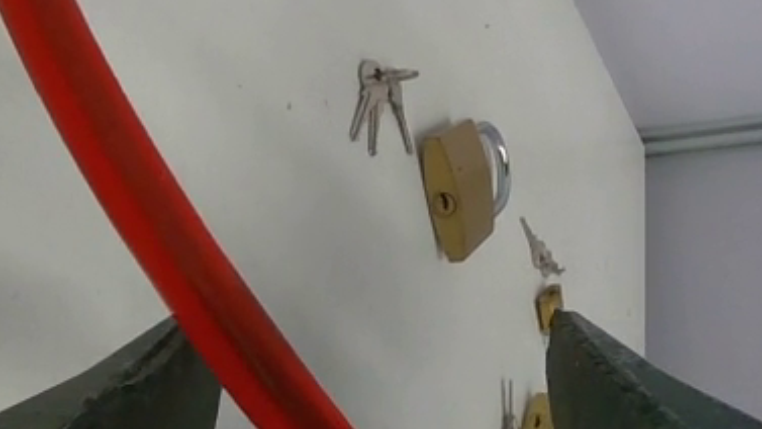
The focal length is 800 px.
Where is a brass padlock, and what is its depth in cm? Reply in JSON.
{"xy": [463, 156], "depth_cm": 41.5}
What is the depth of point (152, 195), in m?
0.098
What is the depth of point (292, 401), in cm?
10.3
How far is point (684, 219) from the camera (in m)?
0.910
